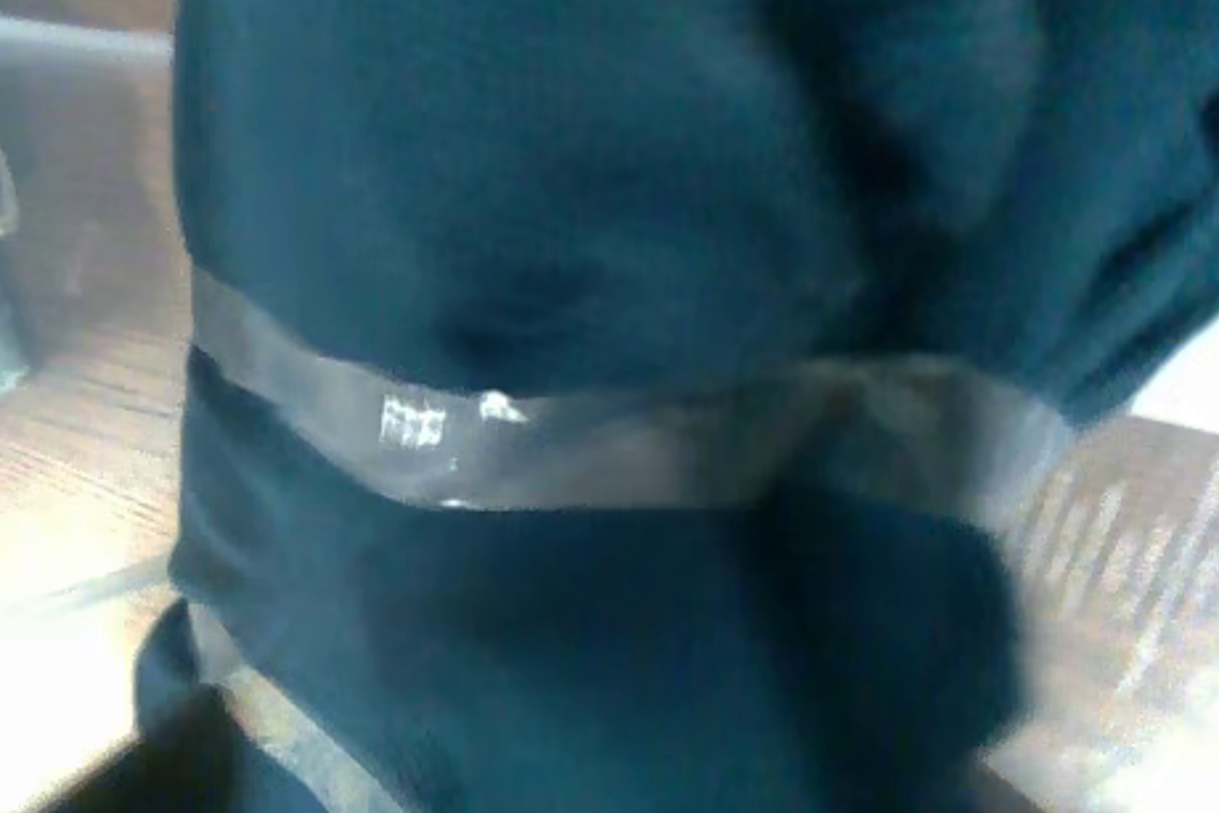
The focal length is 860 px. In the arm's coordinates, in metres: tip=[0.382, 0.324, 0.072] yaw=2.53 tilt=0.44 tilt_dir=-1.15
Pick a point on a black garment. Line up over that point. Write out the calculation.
Black garment: at (597, 165)
Spot straight below the gripper: (518, 700)
Gap right in the image: about -0.001 m
Gap up in the image: about 0.063 m
Image right, in the arm's axes = (cos(yaw), sin(yaw)) = (cos(2.53), sin(2.53)) = (-0.819, 0.574)
Image up, in the arm's axes = (-sin(yaw), cos(yaw)) = (-0.574, -0.819)
Move = gap right * image right + gap up * image up = -0.001 * (-0.819, 0.574) + 0.063 * (-0.574, -0.819) = (-0.035, -0.052) m
Goal = tip + move = (0.382, 0.324) + (-0.035, -0.052) = (0.347, 0.272) m
Distance to move = sqrt((-0.035)^2 + (-0.052)^2) = 0.063 m
Already lined up (within 0.02 m)? 0.063 >= 0.02, so no
